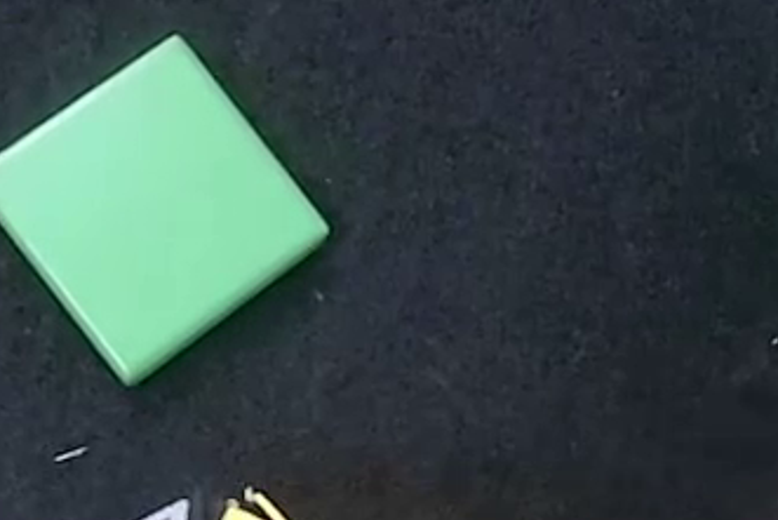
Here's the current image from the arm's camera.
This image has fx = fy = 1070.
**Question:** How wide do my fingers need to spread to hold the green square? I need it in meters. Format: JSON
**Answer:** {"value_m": 0.04}

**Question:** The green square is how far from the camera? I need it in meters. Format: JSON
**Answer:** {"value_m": 0.14}

